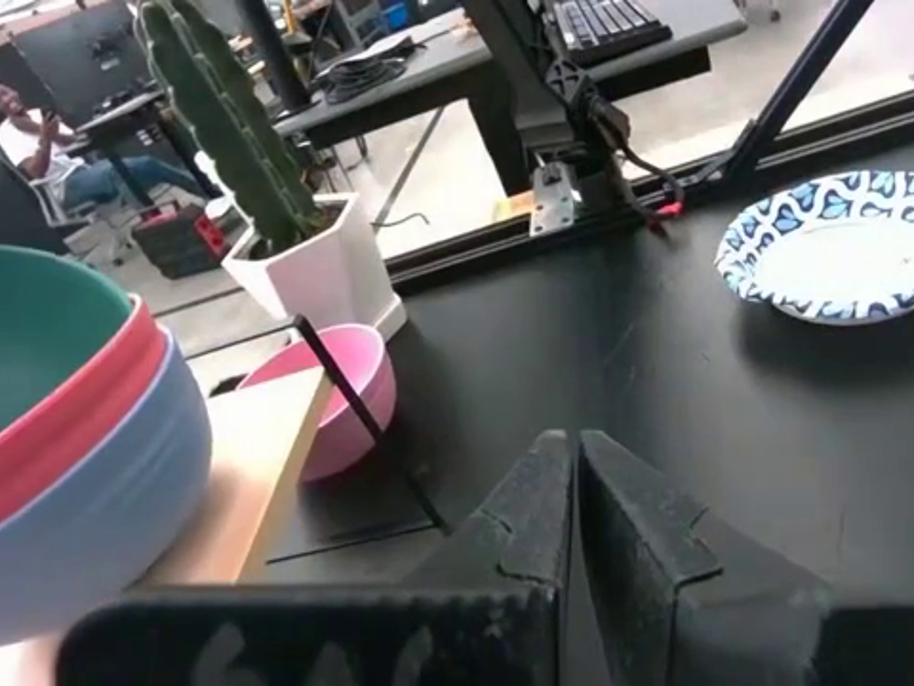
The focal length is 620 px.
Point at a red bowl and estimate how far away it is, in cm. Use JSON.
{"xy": [19, 464], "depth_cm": 19.3}
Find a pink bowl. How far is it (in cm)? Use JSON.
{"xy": [353, 342], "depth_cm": 55.4}
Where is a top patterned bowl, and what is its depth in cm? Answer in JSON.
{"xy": [865, 244], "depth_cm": 49.2}
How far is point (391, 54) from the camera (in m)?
1.192
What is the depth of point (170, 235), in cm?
381.9
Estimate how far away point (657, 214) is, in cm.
64.7
